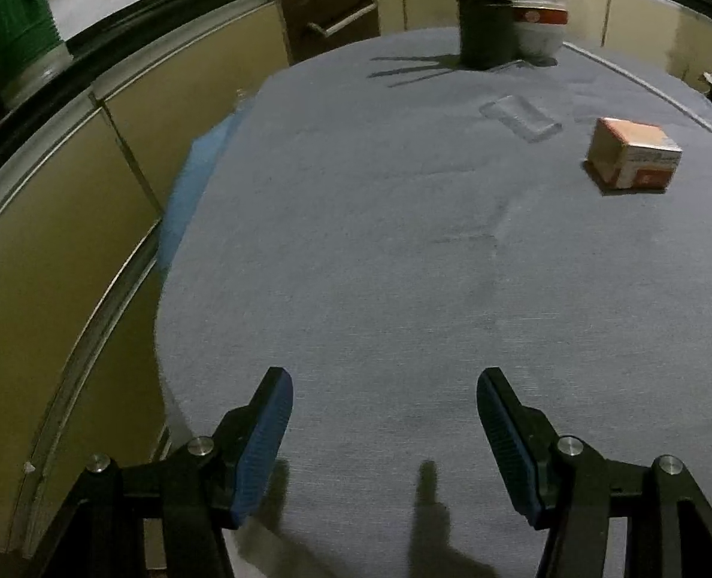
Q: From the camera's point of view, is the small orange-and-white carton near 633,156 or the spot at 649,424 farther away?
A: That's the small orange-and-white carton near 633,156.
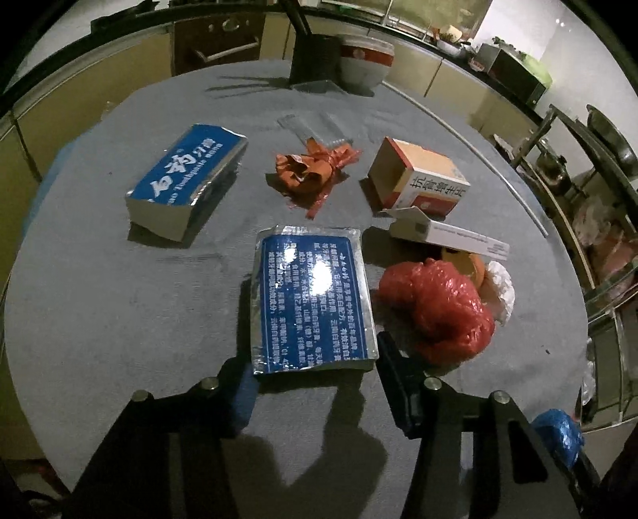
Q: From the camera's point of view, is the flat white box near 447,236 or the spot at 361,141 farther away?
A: That's the spot at 361,141.
